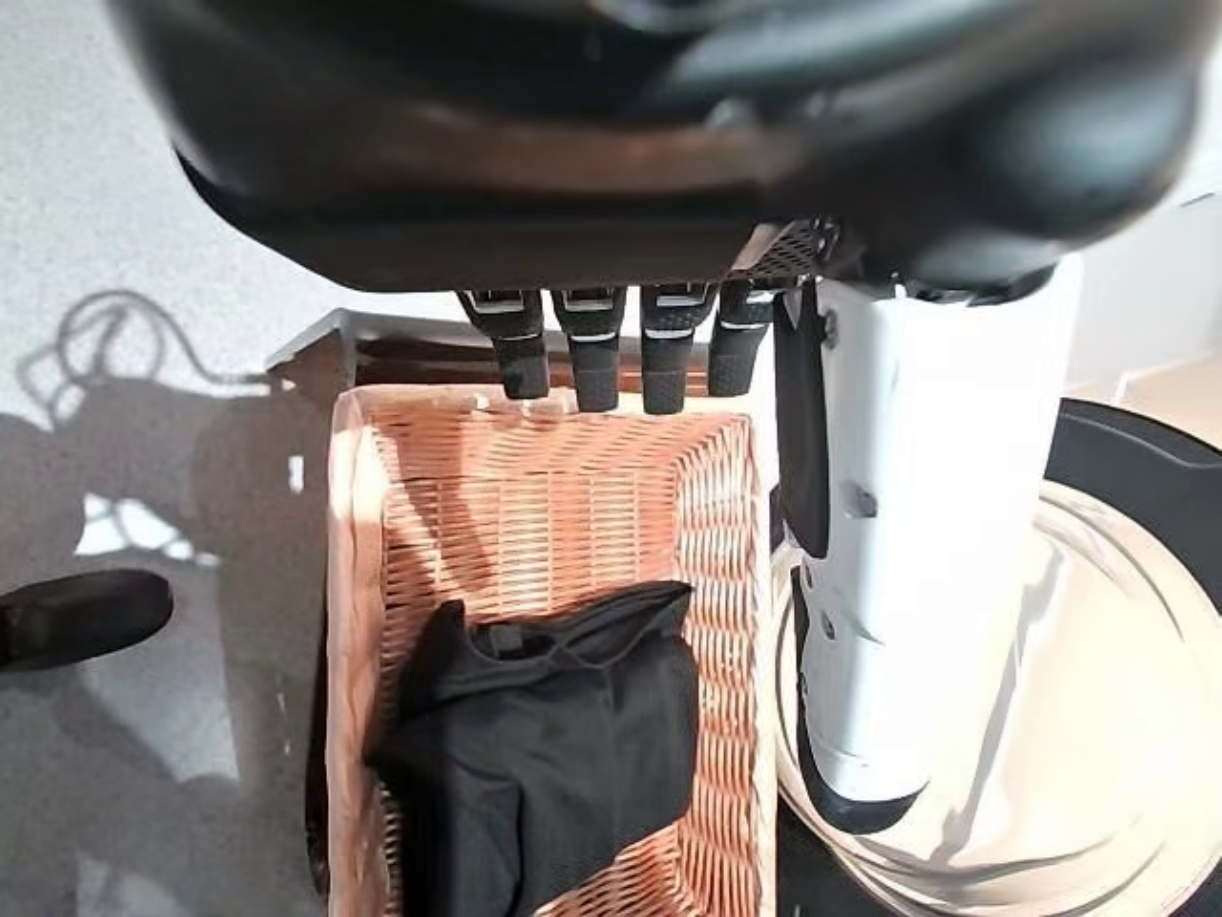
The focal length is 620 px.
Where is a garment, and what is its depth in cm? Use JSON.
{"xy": [545, 767], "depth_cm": 29.8}
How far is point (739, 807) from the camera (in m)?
0.363
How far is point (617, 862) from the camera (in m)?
0.375
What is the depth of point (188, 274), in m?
0.578
